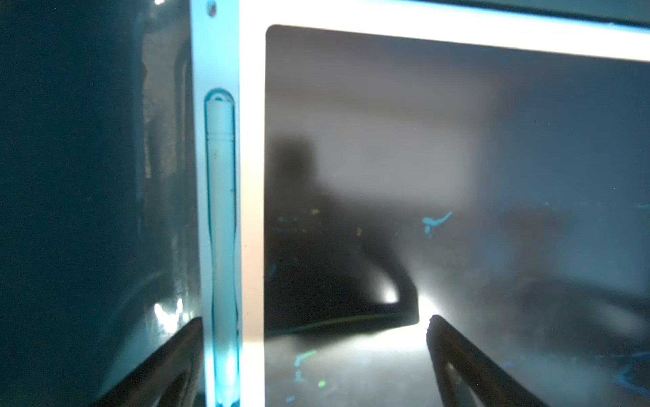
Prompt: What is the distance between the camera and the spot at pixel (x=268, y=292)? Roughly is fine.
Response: 9 centimeters

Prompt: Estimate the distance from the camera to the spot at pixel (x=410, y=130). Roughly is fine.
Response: 9 centimeters

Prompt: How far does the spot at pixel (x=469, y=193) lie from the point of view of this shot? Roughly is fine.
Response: 9 centimeters

